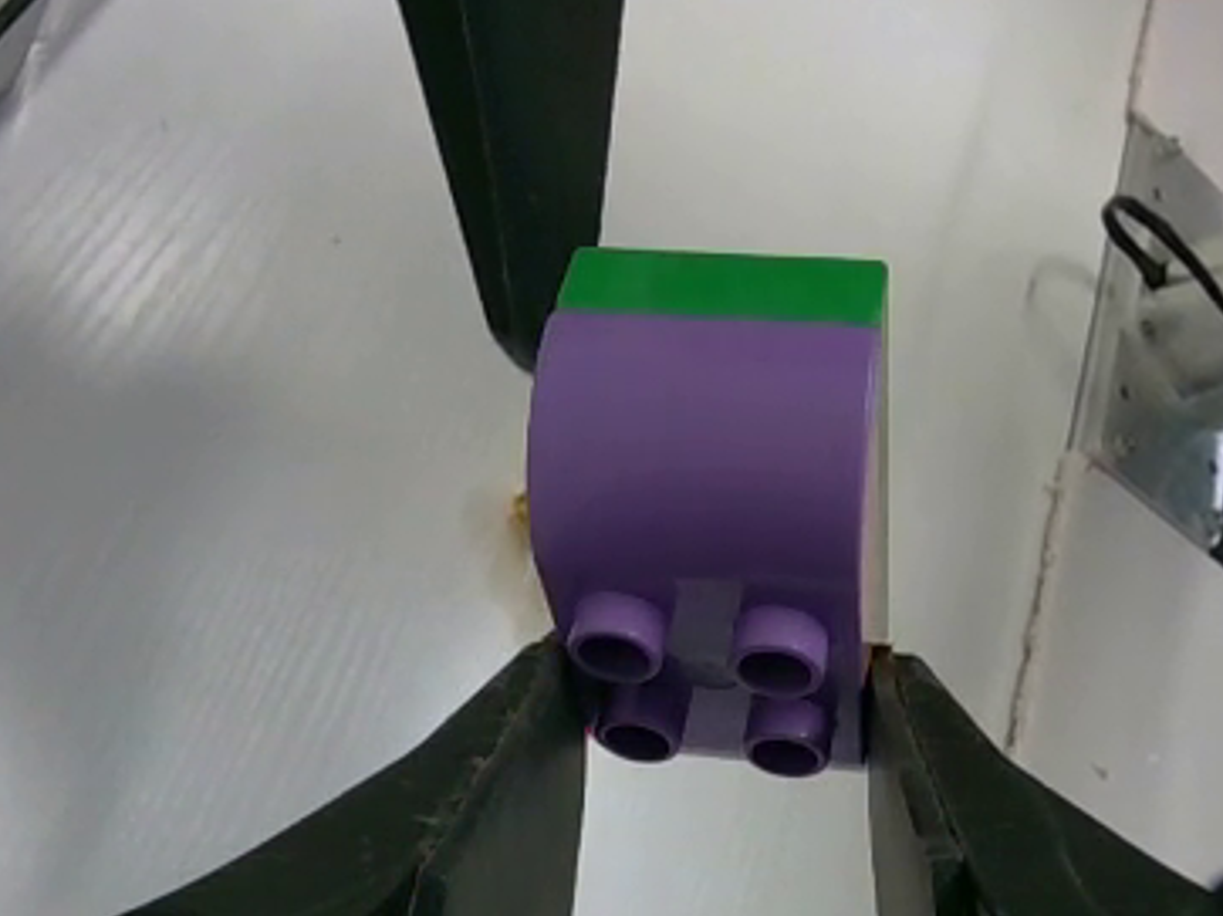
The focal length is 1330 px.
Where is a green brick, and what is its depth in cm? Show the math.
Pixel: (619, 282)
Endpoints: (570, 278), (884, 294)
Size in the image = sqrt((884 - 570)^2 + (294 - 278)^2) = 314 px
Physical size: about 3.1 cm
Depth = focal length * physical size / size in the image = 1330 * 3.1 / 314 = 13.1 cm
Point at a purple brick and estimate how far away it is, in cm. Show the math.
Pixel: (701, 485)
Endpoints: (537, 539), (874, 545)
Size in the image = sqrt((874 - 537)^2 + (545 - 539)^2) = 337 px
Physical size: about 3.2 cm
Depth = focal length * physical size / size in the image = 1330 * 3.2 / 337 = 12.6 cm
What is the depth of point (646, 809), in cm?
37.1
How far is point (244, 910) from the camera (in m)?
0.078
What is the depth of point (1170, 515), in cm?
55.9
